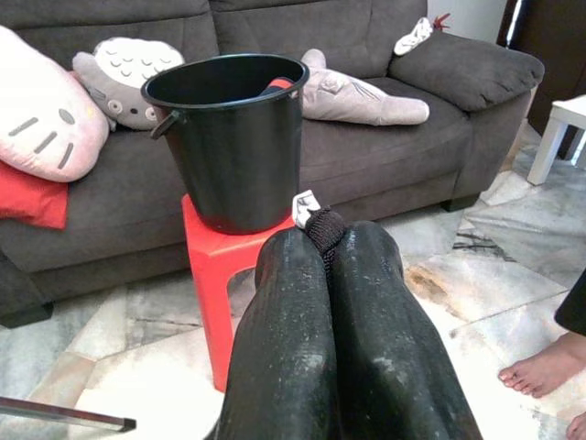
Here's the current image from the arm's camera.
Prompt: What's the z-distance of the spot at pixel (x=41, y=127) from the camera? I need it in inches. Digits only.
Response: 32.1

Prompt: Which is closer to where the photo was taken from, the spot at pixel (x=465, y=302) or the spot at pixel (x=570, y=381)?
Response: spot at pixel (x=570, y=381)

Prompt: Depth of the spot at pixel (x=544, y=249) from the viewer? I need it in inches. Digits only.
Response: 49.0

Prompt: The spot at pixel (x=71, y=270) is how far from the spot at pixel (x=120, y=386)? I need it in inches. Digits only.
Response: 13.4

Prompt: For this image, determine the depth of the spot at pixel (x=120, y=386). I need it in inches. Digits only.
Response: 37.6

